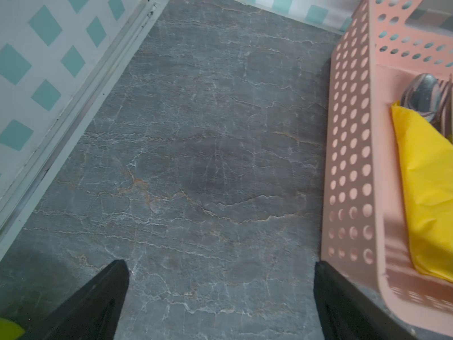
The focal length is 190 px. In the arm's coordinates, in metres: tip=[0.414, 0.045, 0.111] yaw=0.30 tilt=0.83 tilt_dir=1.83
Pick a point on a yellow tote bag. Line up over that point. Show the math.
Yellow tote bag: at (444, 218)
Going straight down, the gripper lands at: (211, 257)
Error right in the image ≈ 0.229 m
Error up in the image ≈ 0.032 m
Image right, in the arm's axes = (cos(yaw), sin(yaw)) = (cos(0.30), sin(0.30)) = (0.955, 0.296)
Image up, in the arm's axes = (-sin(yaw), cos(yaw)) = (-0.296, 0.955)
Move = error right × image right + error up × image up = 0.229 × (0.955, 0.296) + 0.032 × (-0.296, 0.955) = (0.209, 0.098) m
Target = tip + move = (0.414, 0.045) + (0.209, 0.098) = (0.623, 0.143) m
Distance to move = √(0.209² + 0.098²) = 0.231 m
Lined up before moving (within 0.02 m)? 0.231 ≥ 0.02, so no
